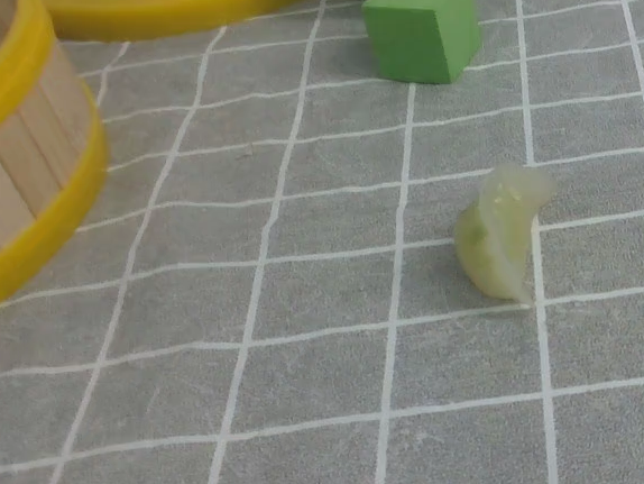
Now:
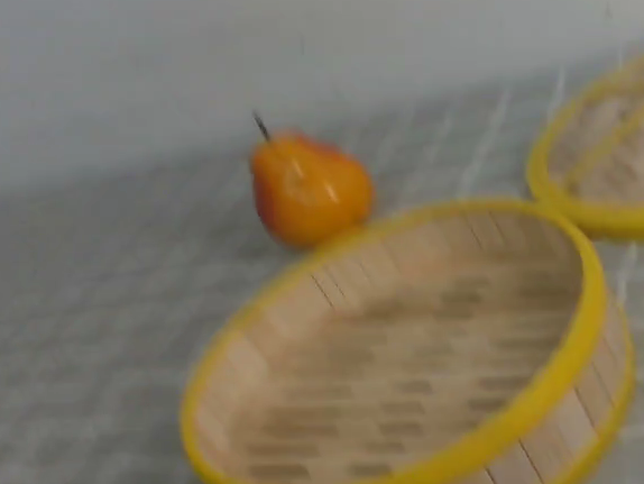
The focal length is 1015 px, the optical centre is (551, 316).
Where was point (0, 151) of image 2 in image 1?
out of view
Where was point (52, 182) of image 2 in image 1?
out of view
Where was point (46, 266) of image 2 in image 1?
out of view
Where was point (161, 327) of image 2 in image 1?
out of view
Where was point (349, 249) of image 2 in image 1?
out of view
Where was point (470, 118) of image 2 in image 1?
out of view
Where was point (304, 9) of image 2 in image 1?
out of view
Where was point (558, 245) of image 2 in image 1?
[1, 8]
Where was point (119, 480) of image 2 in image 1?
out of view
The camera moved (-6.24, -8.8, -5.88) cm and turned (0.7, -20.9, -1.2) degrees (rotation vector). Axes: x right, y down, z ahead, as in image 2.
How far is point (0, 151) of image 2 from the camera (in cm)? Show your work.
Same point in image 1: out of view, so can't triangulate
Estimated depth: about 101.0 cm
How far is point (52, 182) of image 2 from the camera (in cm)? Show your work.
Same point in image 1: out of view, so can't triangulate
Estimated depth: about 102.5 cm
